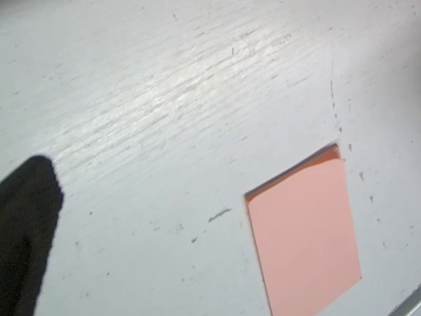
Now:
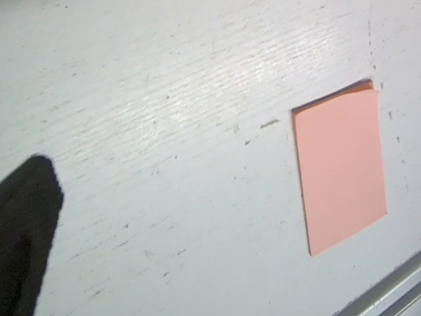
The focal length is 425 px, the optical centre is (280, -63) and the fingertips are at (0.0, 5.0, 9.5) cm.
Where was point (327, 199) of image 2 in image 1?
[293, 280]
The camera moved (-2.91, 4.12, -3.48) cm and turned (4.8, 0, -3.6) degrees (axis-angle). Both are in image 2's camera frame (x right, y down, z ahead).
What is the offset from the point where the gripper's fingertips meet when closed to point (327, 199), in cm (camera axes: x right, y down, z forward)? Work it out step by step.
Same point in image 1: (293, 280)
Lens distortion: small
With the camera's turn undone = (293, 280) rotated by (-4.8, 0, 3.6) degrees = (270, 343)
Parallax in y = 343 - 199 = 144 px
Pixels from centre = 343 - (-63) = 406 px
Depth = (focal length * move down - pixels from centre * move ahead) / parallax = (425 * 4.12 - 406 * (-3.48)) / 144 = (1751 - (-1412.88)) / 144 = 3163.88 / 144 = 22.0 cm
Right of the camera: about 2.4 cm
Down from the camera: about 12.8 cm
Offset = (right, down, depth) - fingertips = (2.4, 12.8, 22.0) - (0.0, 5.0, 9.5) = (2.4, 7.8, 12.5) cm
Would closing now pinch that exact spot? no
